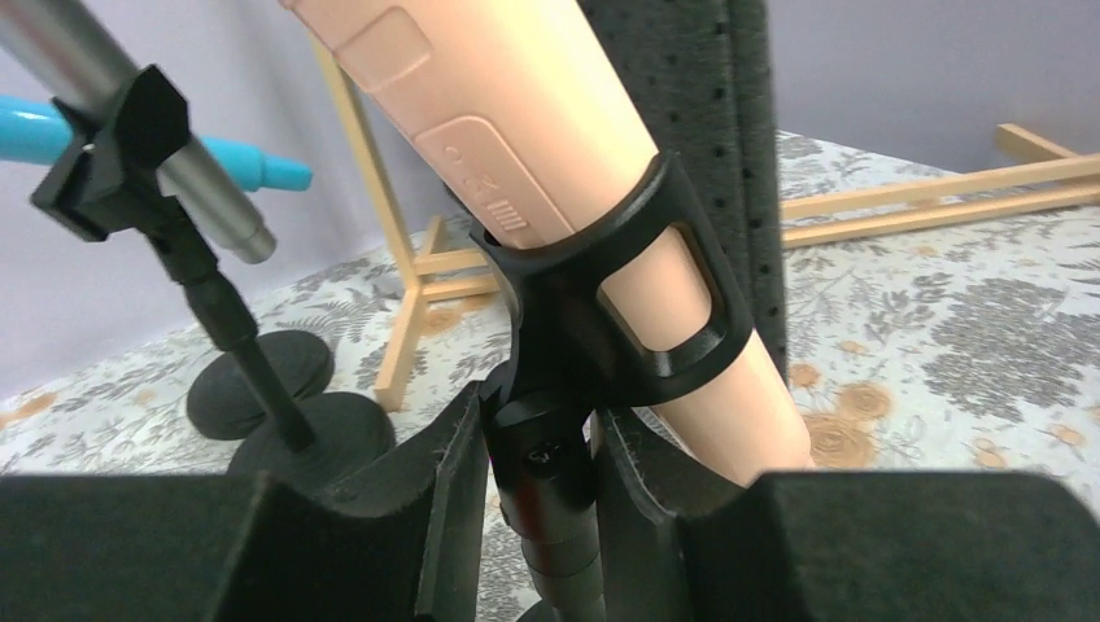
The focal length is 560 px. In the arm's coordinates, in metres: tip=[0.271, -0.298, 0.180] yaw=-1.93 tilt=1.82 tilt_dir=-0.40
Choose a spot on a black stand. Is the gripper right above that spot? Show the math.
Black stand: at (314, 443)
Going straight down, the gripper lands: below the image
Offset right in the image ≈ -0.176 m
Offset up in the image ≈ 0.135 m
Image right, in the arm's axes = (cos(yaw), sin(yaw)) = (cos(-1.93), sin(-1.93)) = (-0.352, -0.936)
Image up, in the arm's axes = (-sin(yaw), cos(yaw)) = (0.936, -0.352)
Move = offset right · image right + offset up · image up = -0.176 · (-0.352, -0.936) + 0.135 · (0.936, -0.352) = (0.188, 0.117) m
Goal = tip + move = (0.271, -0.298) + (0.188, 0.117) = (0.459, -0.181) m
Length of the move = √(0.188² + 0.117²) = 0.221 m
Lined up (within 0.02 m)? 0.221 ≥ 0.02, so no
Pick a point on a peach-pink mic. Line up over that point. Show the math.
Peach-pink mic: at (487, 74)
Going straight down, the gripper lands: below the image
Offset right in the image ≈ 0.005 m
Offset up in the image ≈ -0.028 m, ignoring height (the point only appears above the landing spot because of the viewpoint)
Image right, in the arm's axes = (cos(yaw), sin(yaw)) = (cos(-1.93), sin(-1.93)) = (-0.352, -0.936)
Image up, in the arm's axes = (-sin(yaw), cos(yaw)) = (0.936, -0.352)
Move = offset right · image right + offset up · image up = 0.005 · (-0.352, -0.936) + (-0.028) · (0.936, -0.352) = (-0.028, 0.005) m
Goal = tip + move = (0.271, -0.298) + (-0.028, 0.005) = (0.243, -0.293) m
Length of the move = √((-0.028)² + 0.005²) = 0.028 m
Lined up already (within 0.02 m)? 0.028 ≥ 0.02, so no
